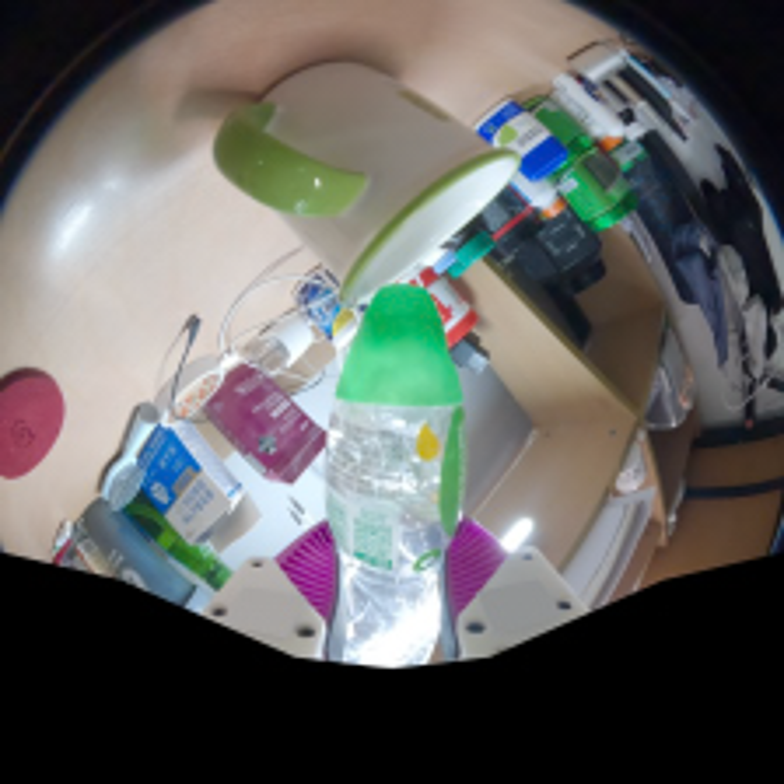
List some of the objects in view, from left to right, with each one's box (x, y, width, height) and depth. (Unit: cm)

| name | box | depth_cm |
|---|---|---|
| green plastic bottle | [122, 494, 109, 98] | 31.6 |
| blue and white box | [136, 420, 109, 122] | 27.9 |
| maroon box | [206, 364, 120, 119] | 36.8 |

